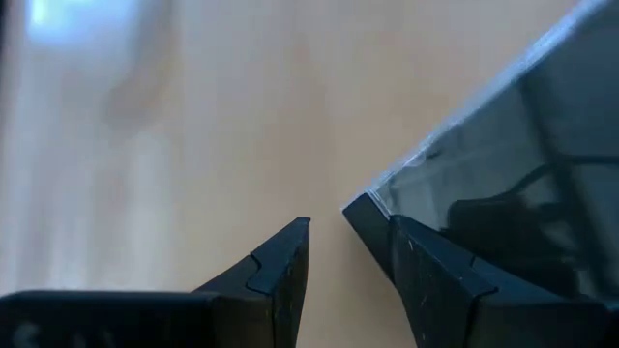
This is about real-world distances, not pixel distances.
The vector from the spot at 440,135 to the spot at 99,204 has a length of 22 cm.
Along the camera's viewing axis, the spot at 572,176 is 9 cm out.
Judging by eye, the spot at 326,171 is 13 cm from the camera.
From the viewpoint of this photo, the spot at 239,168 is 16 cm away.
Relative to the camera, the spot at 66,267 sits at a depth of 21 cm.
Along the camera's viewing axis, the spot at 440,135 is 11 cm out.
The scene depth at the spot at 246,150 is 16 cm.
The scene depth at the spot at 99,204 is 21 cm.
